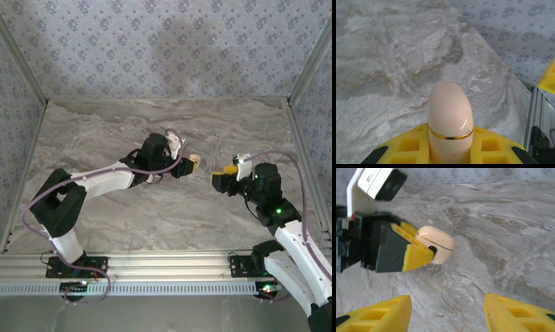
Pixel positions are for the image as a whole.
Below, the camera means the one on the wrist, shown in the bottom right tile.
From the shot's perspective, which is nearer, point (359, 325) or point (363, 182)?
point (359, 325)

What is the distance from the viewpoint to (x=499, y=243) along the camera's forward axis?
33.3 cm

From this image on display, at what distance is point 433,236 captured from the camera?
142 mm

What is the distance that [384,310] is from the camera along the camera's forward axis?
71 mm

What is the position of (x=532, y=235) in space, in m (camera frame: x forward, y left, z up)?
(0.319, -0.207, 0.035)

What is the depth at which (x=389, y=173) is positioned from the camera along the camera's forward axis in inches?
5.00

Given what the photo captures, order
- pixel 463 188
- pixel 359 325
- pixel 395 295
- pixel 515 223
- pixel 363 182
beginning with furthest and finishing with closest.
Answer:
pixel 463 188 > pixel 515 223 > pixel 395 295 > pixel 363 182 > pixel 359 325

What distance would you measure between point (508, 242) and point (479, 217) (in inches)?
5.02

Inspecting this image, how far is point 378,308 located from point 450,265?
27.1 centimetres

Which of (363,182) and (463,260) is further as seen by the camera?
(463,260)

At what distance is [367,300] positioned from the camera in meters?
0.351

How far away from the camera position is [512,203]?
406mm

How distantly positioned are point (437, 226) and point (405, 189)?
0.437 meters

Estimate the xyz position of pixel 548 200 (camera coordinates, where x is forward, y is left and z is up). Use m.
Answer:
(0.369, -0.286, 0.138)

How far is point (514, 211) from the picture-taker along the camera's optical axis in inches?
15.14

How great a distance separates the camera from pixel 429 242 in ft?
0.471

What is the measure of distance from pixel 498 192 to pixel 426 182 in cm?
42.6

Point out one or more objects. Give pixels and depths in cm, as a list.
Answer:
- charging case (438, 245): 14.5 cm
